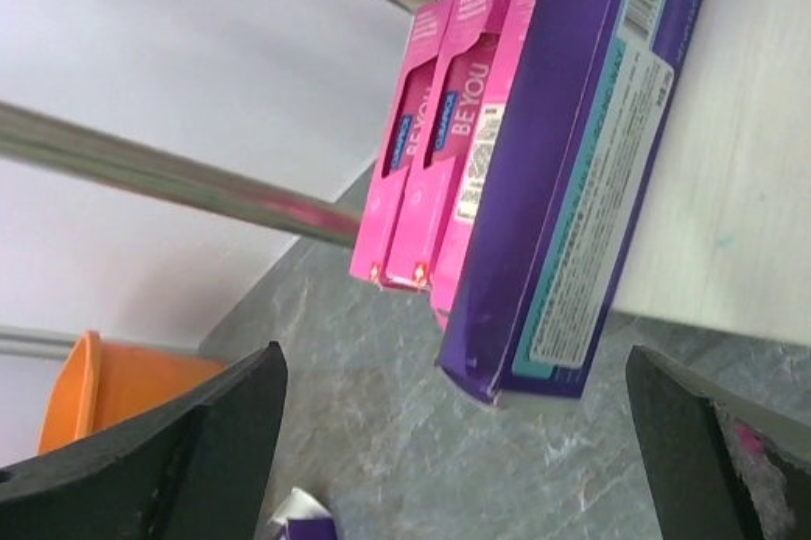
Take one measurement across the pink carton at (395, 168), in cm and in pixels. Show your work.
Actual size: about 15.7 cm
Edges: (374, 280), (426, 5)
Apparent size = sqrt((426 - 374)^2 + (280 - 5)^2) = 280 px
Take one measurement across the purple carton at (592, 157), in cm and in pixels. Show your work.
Actual size: about 5.9 cm
Edges: (500, 131), (647, 173)
Apparent size = sqrt((647 - 500)^2 + (173 - 131)^2) = 153 px
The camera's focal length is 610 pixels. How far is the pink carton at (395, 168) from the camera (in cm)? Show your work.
Depth = focal length * actual size / apparent size = 610 * 15.7 / 280 = 34.2 cm
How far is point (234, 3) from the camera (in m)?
0.41
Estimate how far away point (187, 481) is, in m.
0.10
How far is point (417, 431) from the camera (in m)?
0.43
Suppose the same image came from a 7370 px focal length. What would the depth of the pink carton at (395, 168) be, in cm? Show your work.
Depth = focal length * actual size / apparent size = 7370 * 15.7 / 280 = 413.2 cm
